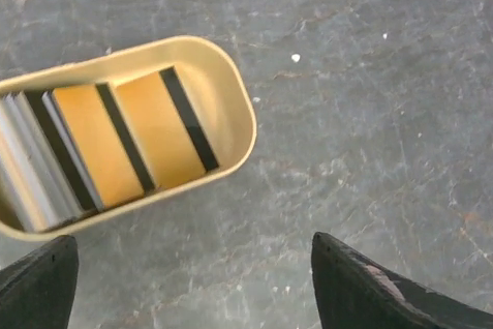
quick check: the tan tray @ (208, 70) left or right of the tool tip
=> Right for the tan tray @ (208, 70).
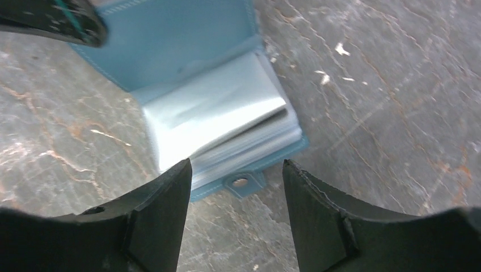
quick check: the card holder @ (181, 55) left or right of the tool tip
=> Left for the card holder @ (181, 55).
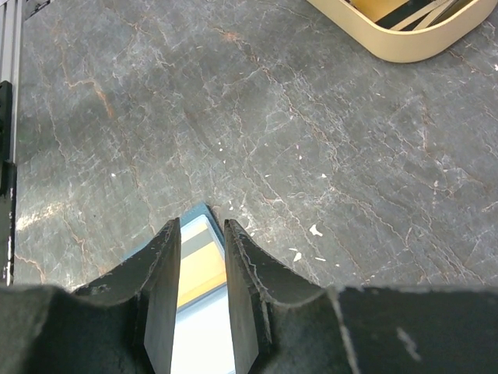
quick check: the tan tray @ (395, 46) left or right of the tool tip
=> Right for the tan tray @ (395, 46).
